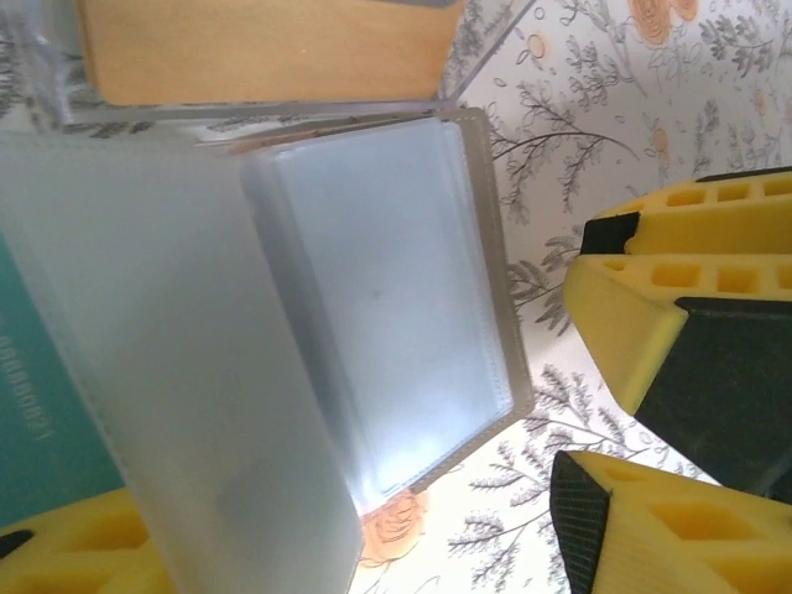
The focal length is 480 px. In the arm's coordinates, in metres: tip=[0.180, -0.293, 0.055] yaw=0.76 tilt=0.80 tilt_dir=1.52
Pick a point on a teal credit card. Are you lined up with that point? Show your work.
Teal credit card: at (56, 463)
Spot straight below the gripper: (332, 443)
Error right in the image ≈ -0.057 m
Error up in the image ≈ 0.004 m
Image right, in the arm's axes = (cos(yaw), sin(yaw)) = (cos(0.76), sin(0.76)) = (0.725, 0.689)
Image up, in the arm's axes = (-sin(yaw), cos(yaw)) = (-0.689, 0.725)
Move = error right * image right + error up * image up = -0.057 * (0.725, 0.689) + 0.004 * (-0.689, 0.725) = (-0.044, -0.036) m
Target = tip + move = (0.180, -0.293) + (-0.044, -0.036) = (0.136, -0.329) m
Length of the move = sqrt((-0.044)^2 + (-0.036)^2) = 0.057 m
Lined up (within 0.02 m)? 0.057 >= 0.02, so no
